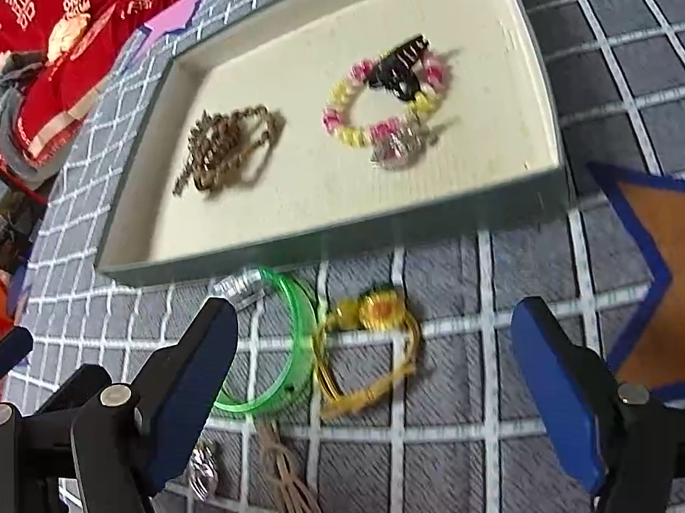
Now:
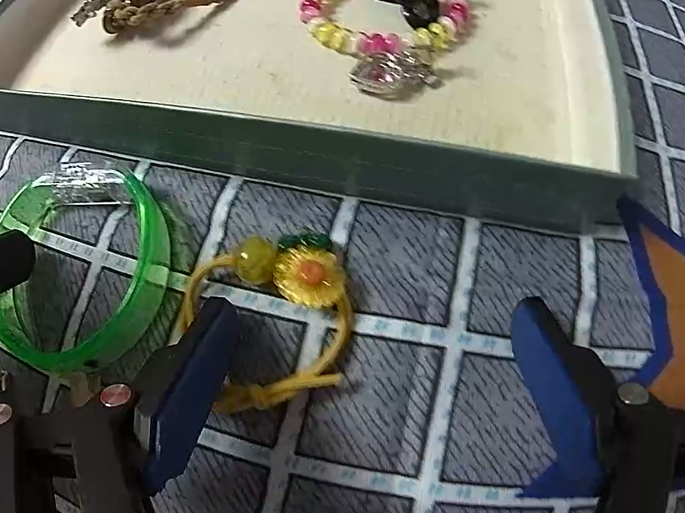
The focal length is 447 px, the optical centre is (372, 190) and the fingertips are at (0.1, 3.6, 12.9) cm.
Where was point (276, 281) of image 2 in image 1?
[362, 322]
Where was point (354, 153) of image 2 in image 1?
[393, 218]
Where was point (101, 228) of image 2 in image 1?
[249, 325]
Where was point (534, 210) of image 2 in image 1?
[525, 210]
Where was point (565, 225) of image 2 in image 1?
[553, 210]
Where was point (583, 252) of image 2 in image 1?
[572, 224]
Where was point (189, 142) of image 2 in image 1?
[288, 251]
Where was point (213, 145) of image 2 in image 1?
[304, 247]
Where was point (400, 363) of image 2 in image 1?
[455, 348]
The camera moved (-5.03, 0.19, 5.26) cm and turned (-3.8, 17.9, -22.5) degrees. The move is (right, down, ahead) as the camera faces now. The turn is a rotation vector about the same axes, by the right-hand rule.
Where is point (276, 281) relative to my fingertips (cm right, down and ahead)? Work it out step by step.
In image 1: (362, 322)
Lens distortion: small
Corrected for the turn = (362, 322) rotated by (3.8, -17.9, 22.5) degrees = (173, 257)
Parallax in x = 173 - 276 = -103 px
Pixels from centre = 173 - 372 = -199 px
Depth = (focal length * move right - pixels from centre * move ahead) / parallax = (447 * (-5.03) - (-199) * 5.26) / (-103) = (-2248.41 - (-1046.74)) / (-103) = -1201.67 / (-103) = 11.7 cm
Right of the camera = (x - centre x) * depth / focal length = (276 - 372) * 11.7 / 447 = -2.5 cm
Down from the camera = (y - centre y) * depth / focal length = (281 - 190) * 11.7 / 447 = 2.4 cm
Offset = (right, down, depth) - fingertips = (-2.5, 2.4, 11.7) - (0.1, 3.6, 12.9) = (-2.6, -1.2, -1.2) cm
Between the fingers? maybe
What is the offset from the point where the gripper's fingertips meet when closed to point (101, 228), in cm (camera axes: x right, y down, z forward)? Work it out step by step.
In image 1: (249, 325)
Lens distortion: too large to triangulate
Depth ≈ 13.4 cm
Right of the camera ≈ -9.4 cm
Down from the camera ≈ 1.3 cm
Offset = (right, down, depth) - fingertips = (-9.4, 1.3, 13.4) - (0.1, 3.6, 12.9) = (-9.5, -2.3, 0.5) cm
Between the fingers? no
